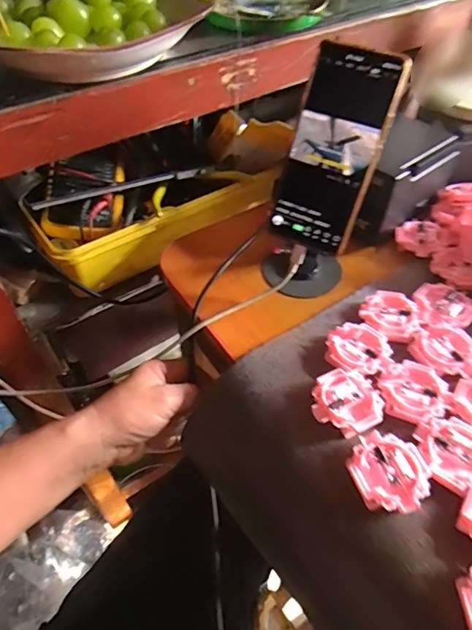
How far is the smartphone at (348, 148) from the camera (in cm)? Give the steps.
Edge pixels: (368, 48), (306, 246)
Physical span parallel to the image plane ≈ 17.9 cm
Span in the image = sqrt((368 - 306)^2 + (246 - 48)^2) = 207 px
Focal length ≈ 460 px
Distance = focal length * physical span / span in the image = 460 * 17.9 / 207 = 39.8 cm
